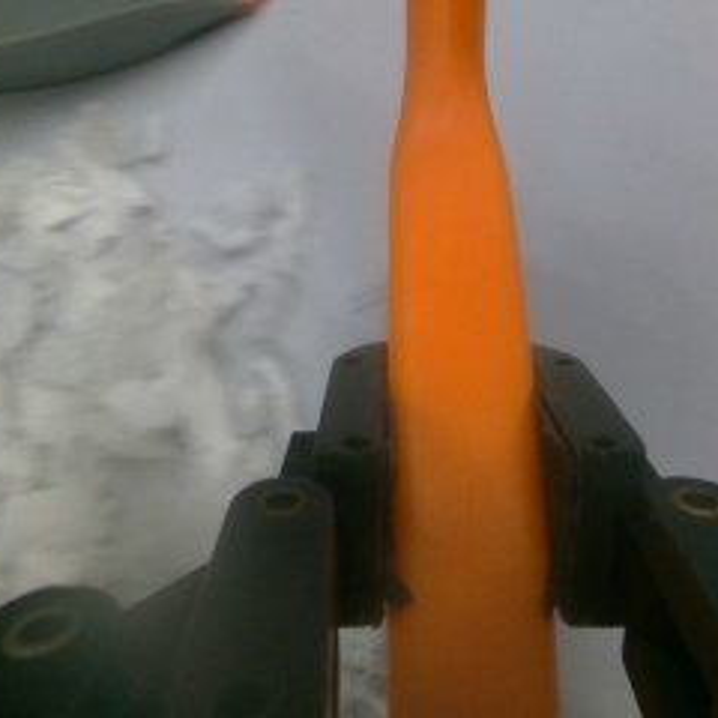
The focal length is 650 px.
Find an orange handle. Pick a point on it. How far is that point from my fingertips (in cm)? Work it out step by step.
Where the fingertips would meet: pixel (448, 395), depth ≈ 11.2 cm
Orange handle: pixel (471, 632), depth ≈ 7.6 cm
Forward = object depth - fingertip depth = 7.6 - 11.2 = -3.6 cm
Right of the fingertips ≈ 0.0 cm
Down from the fingertips ≈ 2.6 cm
Total distance = sqrt(forward^2 + right^2 + down^2) = sqrt((-3.6)^2 + 0.0^2 + 2.6^2) = 4.4 cm
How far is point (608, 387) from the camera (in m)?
0.17
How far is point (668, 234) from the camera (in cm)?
18.1
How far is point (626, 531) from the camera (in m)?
0.07
